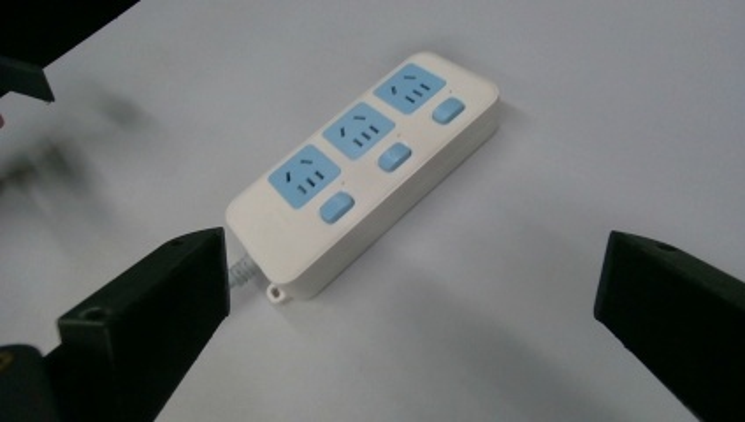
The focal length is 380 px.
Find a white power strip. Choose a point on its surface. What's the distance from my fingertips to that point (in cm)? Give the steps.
Where the fingertips would meet: pixel (402, 233), depth: about 11.2 cm
White power strip: pixel (332, 197), depth: about 20.4 cm
Forward = object depth - fingertip depth = 20.4 - 11.2 = 9.2 cm
Right of the fingertips: about -3.0 cm
Down from the fingertips: about -1.3 cm
Straight-line distance = sqrt(forward^2 + right^2 + down^2) = sqrt(9.2^2 + (-3.0)^2 + (-1.3)^2) = 9.8 cm
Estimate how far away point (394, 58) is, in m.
0.297
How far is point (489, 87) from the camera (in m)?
0.220
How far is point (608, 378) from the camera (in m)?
0.159
